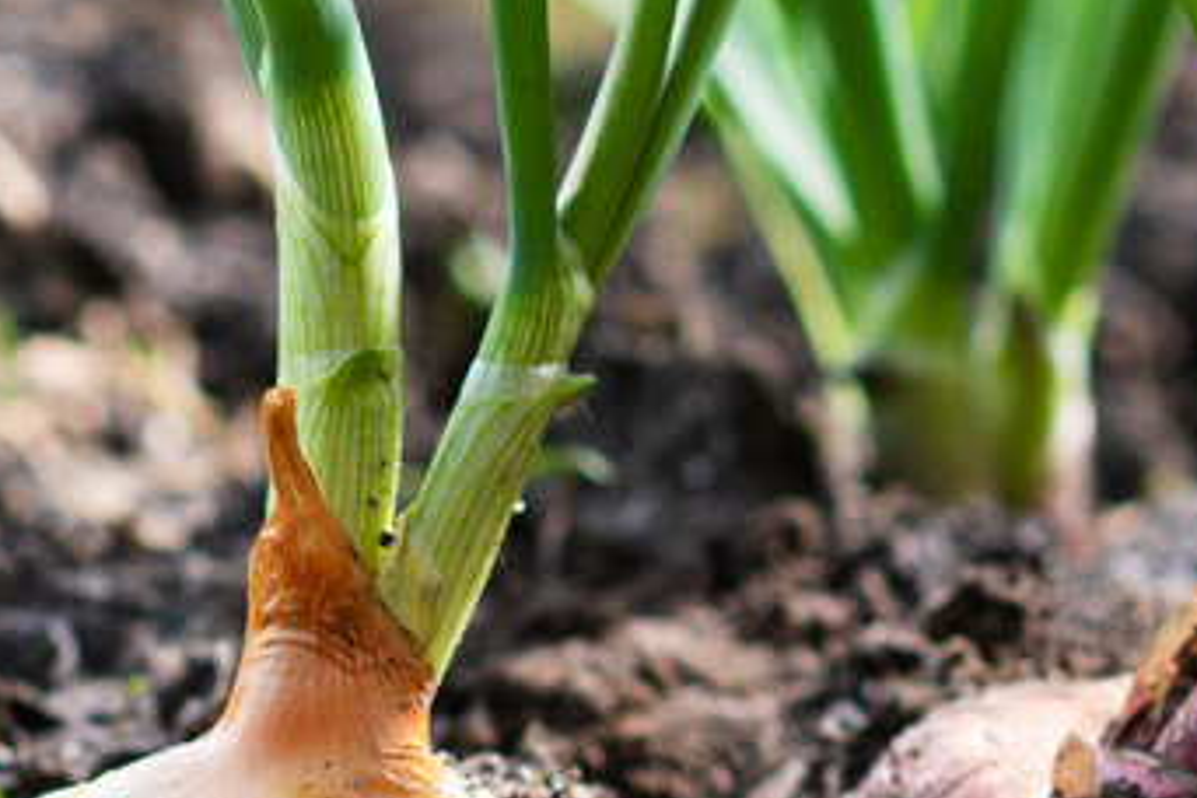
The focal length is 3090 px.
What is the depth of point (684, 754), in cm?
34.7
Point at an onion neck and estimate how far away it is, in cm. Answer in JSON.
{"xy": [320, 642], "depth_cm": 28.2}
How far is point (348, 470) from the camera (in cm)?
28.5
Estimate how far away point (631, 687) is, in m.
0.355
